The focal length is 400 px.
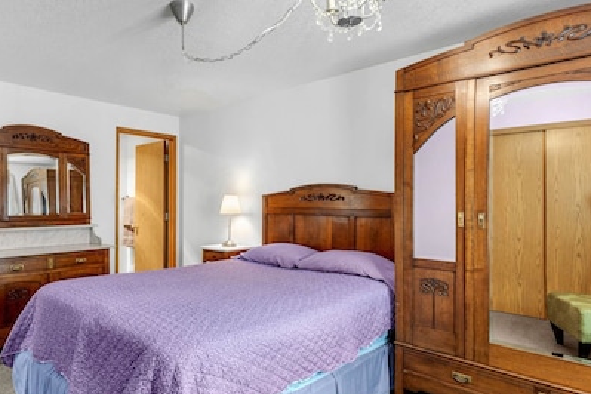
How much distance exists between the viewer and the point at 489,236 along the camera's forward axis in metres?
2.26

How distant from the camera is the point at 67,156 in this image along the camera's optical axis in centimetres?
409

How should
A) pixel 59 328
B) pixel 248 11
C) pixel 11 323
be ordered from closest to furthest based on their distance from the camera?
pixel 59 328 < pixel 248 11 < pixel 11 323

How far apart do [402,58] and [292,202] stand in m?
1.60

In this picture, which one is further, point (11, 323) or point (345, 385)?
point (11, 323)

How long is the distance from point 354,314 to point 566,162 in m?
1.30

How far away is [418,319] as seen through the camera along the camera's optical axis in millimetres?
2489

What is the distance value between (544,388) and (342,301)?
1013mm

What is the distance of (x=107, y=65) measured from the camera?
3282 mm

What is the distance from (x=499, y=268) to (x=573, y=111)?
0.84 meters

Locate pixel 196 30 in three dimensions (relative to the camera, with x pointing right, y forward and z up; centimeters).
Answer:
(-68, 269, 112)

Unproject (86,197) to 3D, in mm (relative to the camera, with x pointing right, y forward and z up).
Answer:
(-2343, 4251, -11)

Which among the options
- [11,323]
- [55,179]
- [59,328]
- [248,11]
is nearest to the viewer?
[59,328]

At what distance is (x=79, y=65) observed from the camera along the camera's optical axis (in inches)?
128

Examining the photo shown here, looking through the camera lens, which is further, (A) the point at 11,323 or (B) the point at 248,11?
(A) the point at 11,323

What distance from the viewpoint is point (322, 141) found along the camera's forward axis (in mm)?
3953

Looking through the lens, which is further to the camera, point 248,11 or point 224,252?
point 224,252

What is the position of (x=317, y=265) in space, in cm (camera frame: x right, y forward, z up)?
(15, 310, -53)

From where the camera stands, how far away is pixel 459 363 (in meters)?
2.32

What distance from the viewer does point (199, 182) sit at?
5103mm

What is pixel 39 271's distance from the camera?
10.9ft

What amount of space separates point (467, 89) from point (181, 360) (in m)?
2.00

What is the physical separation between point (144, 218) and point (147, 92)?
7.24 feet
